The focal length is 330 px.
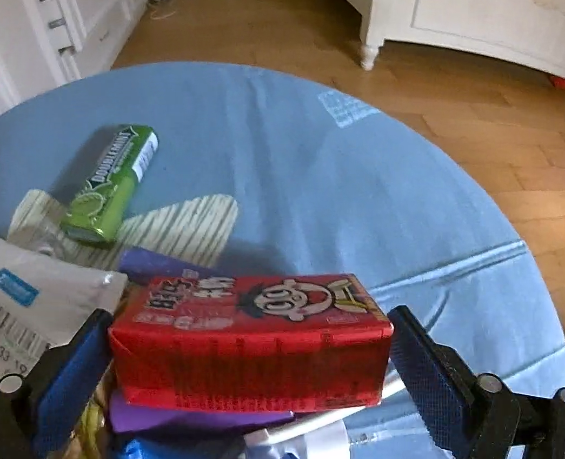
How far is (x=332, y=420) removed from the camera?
105mm

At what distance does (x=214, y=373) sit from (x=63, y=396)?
44 millimetres

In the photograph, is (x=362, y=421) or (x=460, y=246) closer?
(x=362, y=421)

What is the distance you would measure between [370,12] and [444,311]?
131.4 centimetres

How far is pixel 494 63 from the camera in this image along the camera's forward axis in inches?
58.80

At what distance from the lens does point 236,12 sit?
64.61 inches

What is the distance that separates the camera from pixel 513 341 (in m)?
0.133

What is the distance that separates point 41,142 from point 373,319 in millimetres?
254

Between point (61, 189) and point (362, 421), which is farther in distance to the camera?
point (61, 189)

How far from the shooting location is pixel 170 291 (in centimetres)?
11.8

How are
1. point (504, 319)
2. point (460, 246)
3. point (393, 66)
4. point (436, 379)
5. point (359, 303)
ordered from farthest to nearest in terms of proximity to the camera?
point (393, 66)
point (460, 246)
point (504, 319)
point (359, 303)
point (436, 379)

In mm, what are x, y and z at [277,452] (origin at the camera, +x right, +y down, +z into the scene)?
(0, 76, 95)

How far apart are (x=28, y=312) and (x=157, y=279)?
0.197ft

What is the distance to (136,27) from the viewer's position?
1.559 meters

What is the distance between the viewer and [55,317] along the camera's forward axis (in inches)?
4.21

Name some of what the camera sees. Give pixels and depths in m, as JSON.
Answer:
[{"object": "purple packet", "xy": [189, 417], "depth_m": 0.099}, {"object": "glossy red rectangular carton", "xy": [248, 344], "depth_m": 0.089}]

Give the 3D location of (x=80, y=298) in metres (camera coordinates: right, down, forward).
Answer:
(-0.079, 0.028, 0.113)

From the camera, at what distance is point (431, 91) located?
1.241 meters
